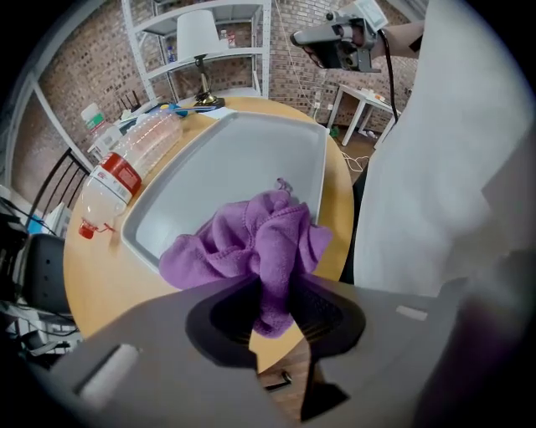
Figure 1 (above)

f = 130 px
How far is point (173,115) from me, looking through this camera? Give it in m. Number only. 0.223
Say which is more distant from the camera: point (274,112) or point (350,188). point (274,112)
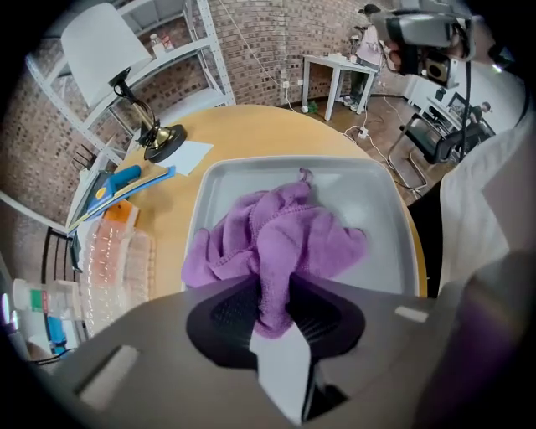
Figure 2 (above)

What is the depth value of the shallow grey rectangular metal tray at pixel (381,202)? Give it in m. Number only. 0.137
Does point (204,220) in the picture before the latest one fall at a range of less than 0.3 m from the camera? Yep
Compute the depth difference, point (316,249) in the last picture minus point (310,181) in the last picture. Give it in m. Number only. -0.048
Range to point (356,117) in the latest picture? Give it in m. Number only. 1.408
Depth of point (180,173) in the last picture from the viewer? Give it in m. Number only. 0.208
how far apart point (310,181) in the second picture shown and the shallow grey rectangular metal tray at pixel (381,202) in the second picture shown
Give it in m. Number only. 0.102
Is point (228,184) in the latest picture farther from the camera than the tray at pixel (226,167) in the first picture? Nope
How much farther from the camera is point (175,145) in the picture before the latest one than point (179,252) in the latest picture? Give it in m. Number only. 0.117
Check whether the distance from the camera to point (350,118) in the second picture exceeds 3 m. Nope
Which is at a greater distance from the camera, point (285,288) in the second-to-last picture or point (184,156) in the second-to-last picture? point (184,156) in the second-to-last picture
